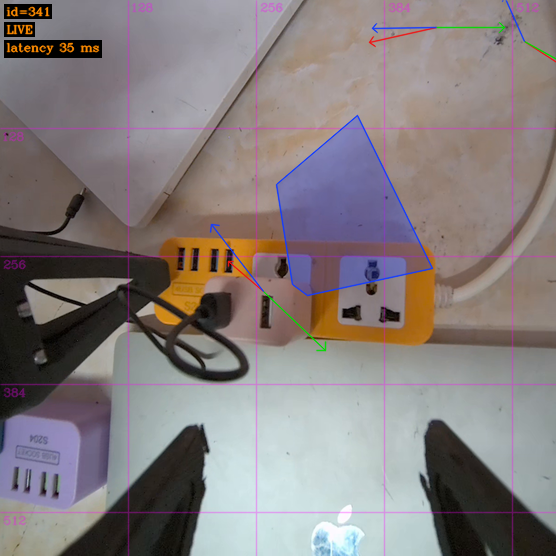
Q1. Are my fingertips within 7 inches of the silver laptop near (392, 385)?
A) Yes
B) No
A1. A) Yes

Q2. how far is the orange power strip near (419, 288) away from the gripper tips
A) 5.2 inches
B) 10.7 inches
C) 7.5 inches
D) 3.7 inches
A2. D) 3.7 inches

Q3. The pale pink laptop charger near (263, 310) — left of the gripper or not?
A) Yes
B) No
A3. A) Yes

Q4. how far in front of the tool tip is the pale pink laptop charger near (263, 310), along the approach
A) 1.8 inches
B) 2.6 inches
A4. A) 1.8 inches

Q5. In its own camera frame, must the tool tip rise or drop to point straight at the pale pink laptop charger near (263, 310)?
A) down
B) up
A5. B) up

